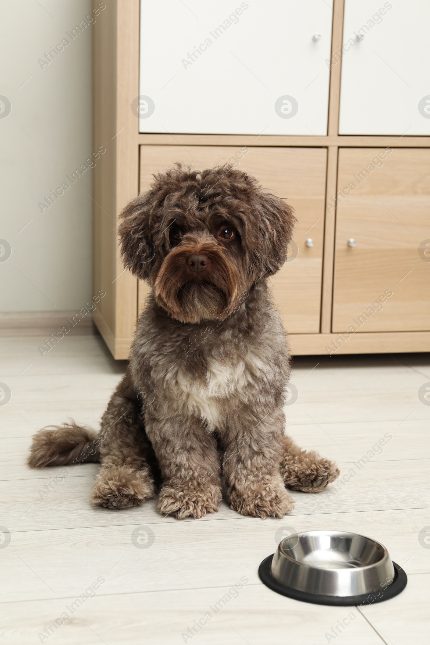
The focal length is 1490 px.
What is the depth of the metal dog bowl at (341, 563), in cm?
189.3
